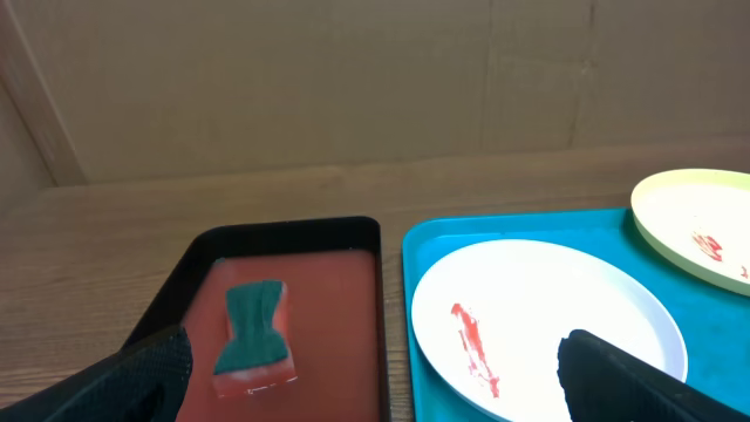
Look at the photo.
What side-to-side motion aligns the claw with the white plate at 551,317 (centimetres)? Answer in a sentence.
The side offset from the fingertips to the white plate at 551,317 works out to 14.2 cm to the right.
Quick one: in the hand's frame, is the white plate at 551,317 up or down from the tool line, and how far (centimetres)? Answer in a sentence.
The up/down offset of the white plate at 551,317 from the tool axis, in the gripper's own frame, is 13.9 cm down.
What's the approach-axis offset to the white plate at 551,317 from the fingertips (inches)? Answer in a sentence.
The along-axis distance from the fingertips to the white plate at 551,317 works out to 6.6 in.
